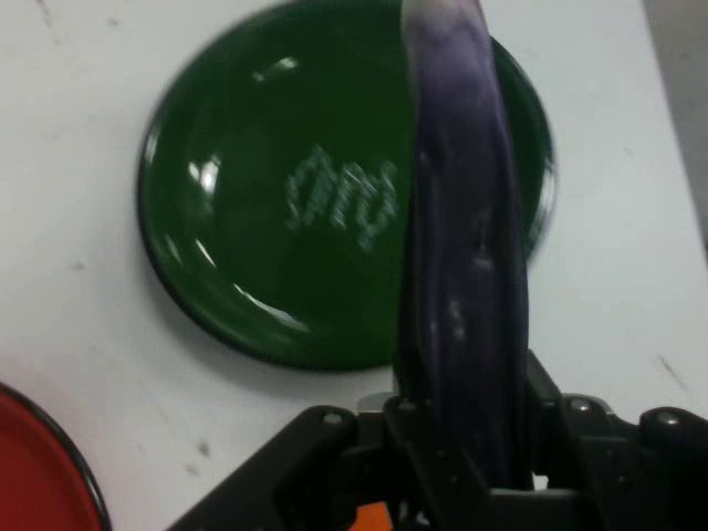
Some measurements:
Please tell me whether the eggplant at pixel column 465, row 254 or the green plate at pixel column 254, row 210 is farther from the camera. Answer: green plate
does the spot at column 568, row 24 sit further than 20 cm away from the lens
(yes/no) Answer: yes
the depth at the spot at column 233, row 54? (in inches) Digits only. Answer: 15.1
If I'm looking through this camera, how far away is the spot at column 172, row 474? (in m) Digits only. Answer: 0.341
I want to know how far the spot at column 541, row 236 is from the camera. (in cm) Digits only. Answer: 35.0
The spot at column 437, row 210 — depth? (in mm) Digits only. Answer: 161
